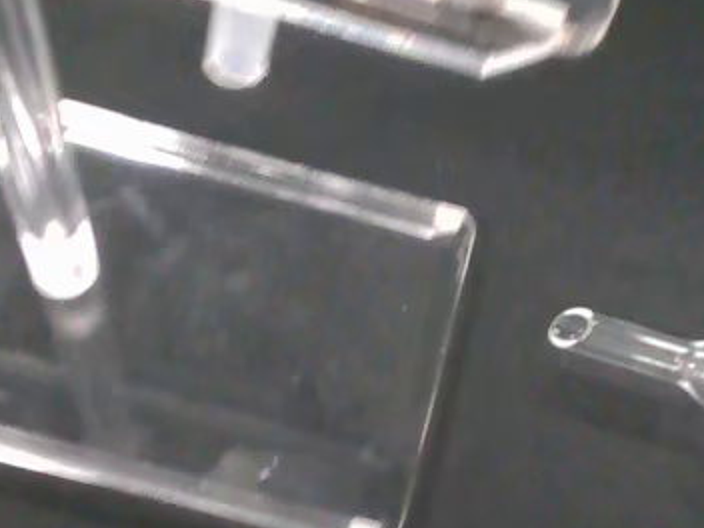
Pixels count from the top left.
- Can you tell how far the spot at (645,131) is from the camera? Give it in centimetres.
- 35.6 cm
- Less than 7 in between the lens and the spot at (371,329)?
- No
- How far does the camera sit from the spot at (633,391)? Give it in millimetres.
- 318 mm
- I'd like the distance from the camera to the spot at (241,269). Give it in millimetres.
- 322 mm
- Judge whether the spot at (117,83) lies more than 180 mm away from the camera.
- Yes
